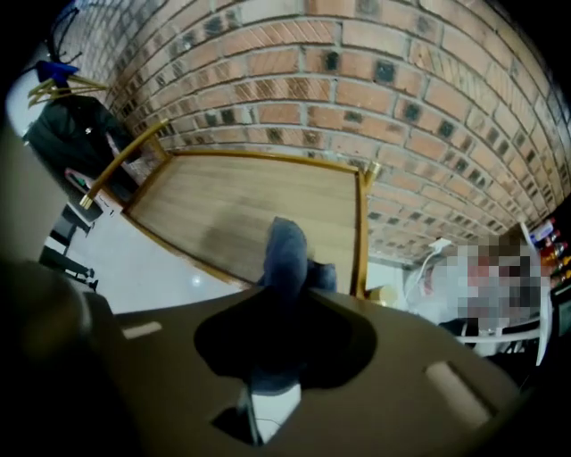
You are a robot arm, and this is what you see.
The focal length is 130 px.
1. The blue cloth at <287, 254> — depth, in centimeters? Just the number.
10.0
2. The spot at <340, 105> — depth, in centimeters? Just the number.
21.6
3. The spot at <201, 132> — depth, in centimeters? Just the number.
35.9
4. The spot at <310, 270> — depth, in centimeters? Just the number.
10.8
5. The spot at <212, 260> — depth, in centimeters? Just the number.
18.9
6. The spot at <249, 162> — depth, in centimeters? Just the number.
31.0
